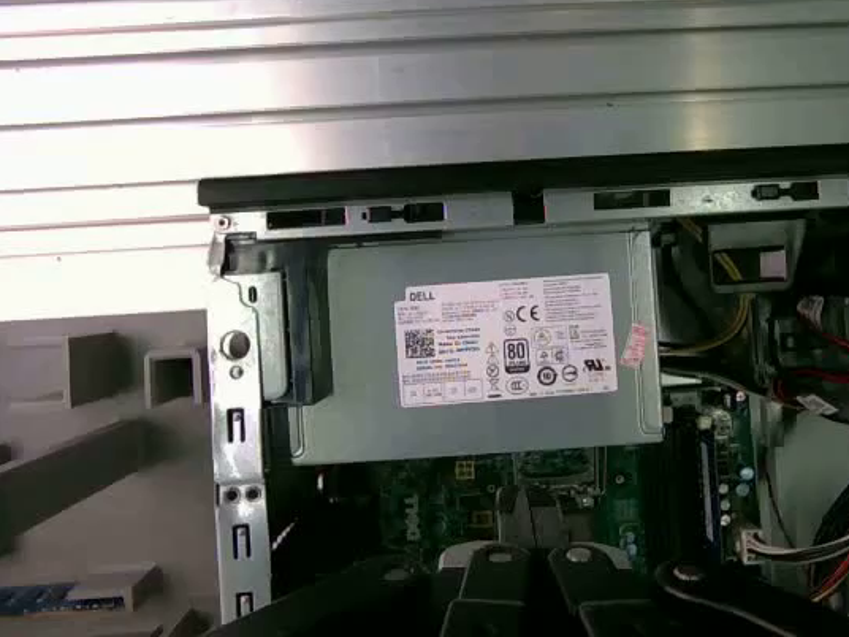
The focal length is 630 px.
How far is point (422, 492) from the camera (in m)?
0.362
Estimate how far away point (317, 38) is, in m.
0.386
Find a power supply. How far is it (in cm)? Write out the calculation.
Location: (475, 354)
Edge pixels: (331, 352), (655, 330)
Apparent span = √((655 - 331)² + (352 - 330)²) = 325 px
True span ≈ 11.6 cm
Distance from the camera = focal length · true span / apparent span = 630 · 11.6 / 325 = 22.5 cm
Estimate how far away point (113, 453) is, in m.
0.341
